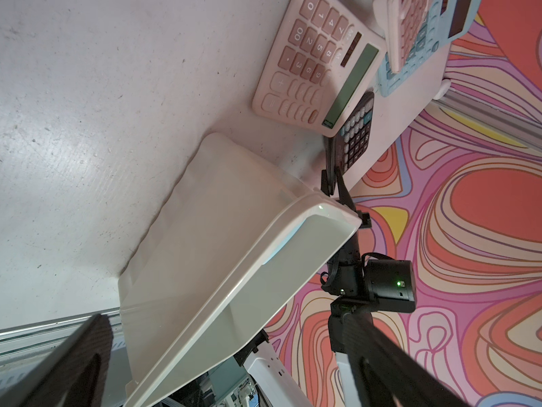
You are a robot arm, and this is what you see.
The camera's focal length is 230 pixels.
**If the gripper travels 50 millimetres the way it's pointing, do its fingertips pass the point level with the box at [212, 228]?**
no

**To end up at the box at [212, 228], should the black calculator at [355, 133] be nudged left or right?**
left

**In the image, to move the black calculator at [355, 133] to the box at [212, 228], is the direction down or up?**
down

